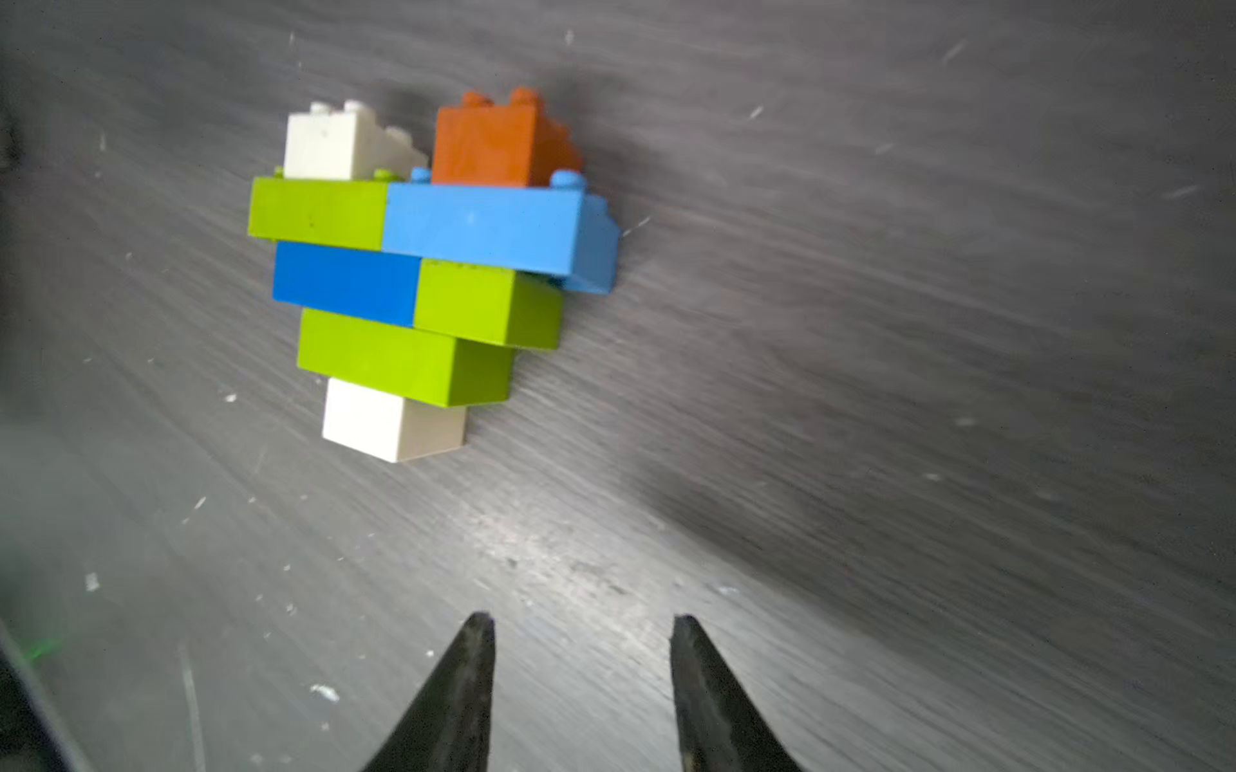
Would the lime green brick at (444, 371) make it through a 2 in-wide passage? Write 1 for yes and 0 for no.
1
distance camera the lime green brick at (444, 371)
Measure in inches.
5 in
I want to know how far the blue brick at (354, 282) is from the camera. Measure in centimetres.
13 cm
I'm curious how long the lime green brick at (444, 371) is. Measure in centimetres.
7 cm
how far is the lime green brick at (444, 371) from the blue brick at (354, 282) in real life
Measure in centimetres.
4 cm
